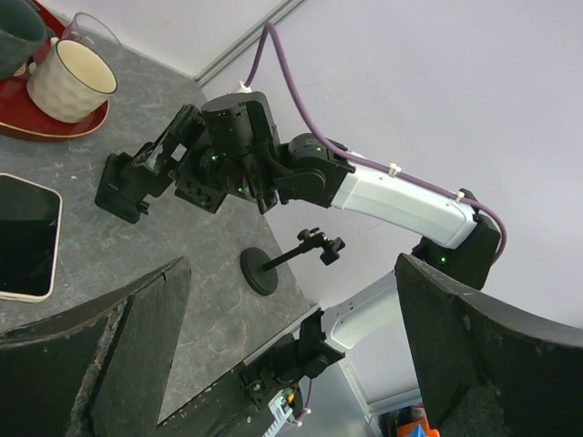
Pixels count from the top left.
distance from fingertips to the phone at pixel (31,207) ... 16 inches
